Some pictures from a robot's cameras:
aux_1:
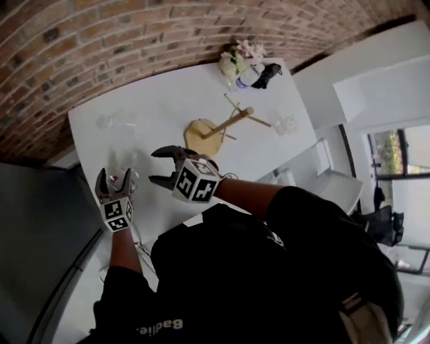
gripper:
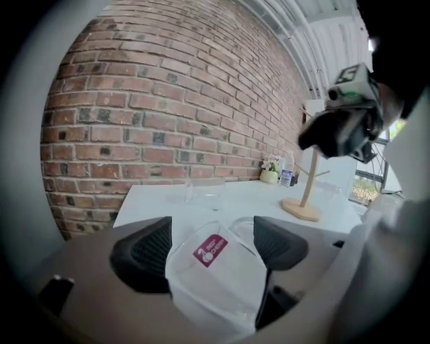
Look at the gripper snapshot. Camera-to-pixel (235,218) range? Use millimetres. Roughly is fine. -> ~228 millimetres
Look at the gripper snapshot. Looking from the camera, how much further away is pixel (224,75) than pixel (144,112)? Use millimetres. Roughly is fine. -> ~120 millimetres
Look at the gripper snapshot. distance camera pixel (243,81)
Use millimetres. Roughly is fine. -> ~458 millimetres
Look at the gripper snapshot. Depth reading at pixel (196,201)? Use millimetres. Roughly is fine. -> ~283 millimetres
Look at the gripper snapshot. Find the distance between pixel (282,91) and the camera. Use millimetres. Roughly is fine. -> ~712 millimetres
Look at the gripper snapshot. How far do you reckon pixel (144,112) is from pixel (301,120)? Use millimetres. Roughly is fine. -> ~1805 millimetres
